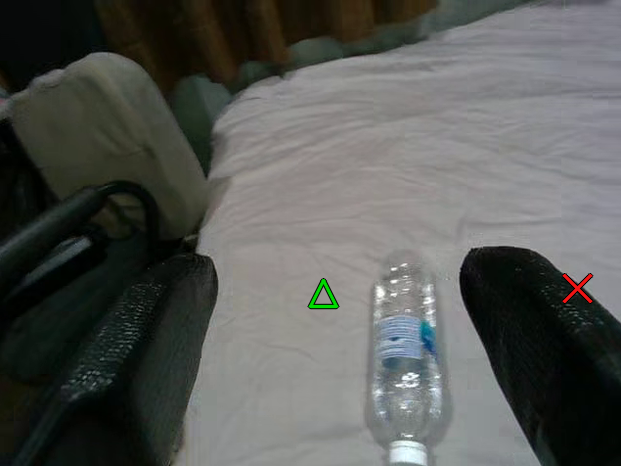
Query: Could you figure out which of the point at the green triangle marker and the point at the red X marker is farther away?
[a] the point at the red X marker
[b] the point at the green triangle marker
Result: [b]
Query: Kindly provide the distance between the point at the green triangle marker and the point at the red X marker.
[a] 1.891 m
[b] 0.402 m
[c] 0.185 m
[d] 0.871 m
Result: [b]
